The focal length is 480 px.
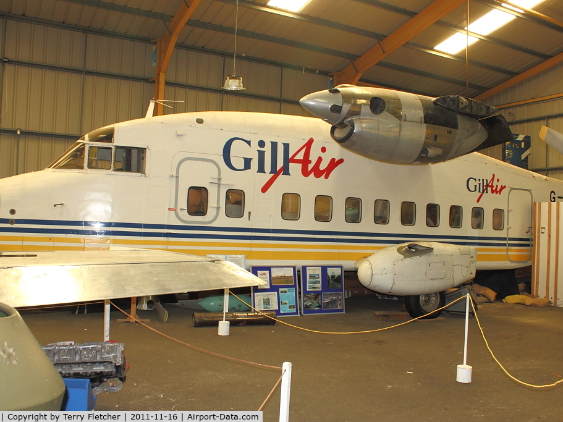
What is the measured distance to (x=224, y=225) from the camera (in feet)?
31.3

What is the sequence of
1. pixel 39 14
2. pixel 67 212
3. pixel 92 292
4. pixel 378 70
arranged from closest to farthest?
pixel 92 292, pixel 67 212, pixel 39 14, pixel 378 70

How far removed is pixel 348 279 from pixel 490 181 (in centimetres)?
453

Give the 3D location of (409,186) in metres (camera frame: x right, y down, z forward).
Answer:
(3.02, -0.57, 11.26)

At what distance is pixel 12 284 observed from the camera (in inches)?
142

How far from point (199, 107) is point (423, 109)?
1226 centimetres

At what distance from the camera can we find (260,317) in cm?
922

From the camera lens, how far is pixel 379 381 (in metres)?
6.25

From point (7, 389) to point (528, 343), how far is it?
8547mm

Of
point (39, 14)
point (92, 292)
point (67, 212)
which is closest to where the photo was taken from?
point (92, 292)

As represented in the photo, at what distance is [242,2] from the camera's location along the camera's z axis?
16.5 m

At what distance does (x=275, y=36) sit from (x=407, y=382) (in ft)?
52.4

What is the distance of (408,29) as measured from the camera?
58.3ft

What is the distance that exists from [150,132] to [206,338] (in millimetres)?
4086

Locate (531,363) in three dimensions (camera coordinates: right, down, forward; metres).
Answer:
(3.85, 2.35, 7.32)

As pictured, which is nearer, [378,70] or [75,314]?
[75,314]

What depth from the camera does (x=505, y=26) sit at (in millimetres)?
19131

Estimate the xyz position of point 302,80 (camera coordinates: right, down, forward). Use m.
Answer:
(0.97, -6.05, 21.99)

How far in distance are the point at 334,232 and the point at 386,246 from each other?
54.2 inches

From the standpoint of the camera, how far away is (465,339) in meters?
6.44

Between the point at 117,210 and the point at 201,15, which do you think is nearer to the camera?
the point at 117,210

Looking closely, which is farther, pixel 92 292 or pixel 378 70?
pixel 378 70

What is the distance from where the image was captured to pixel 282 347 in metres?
7.75
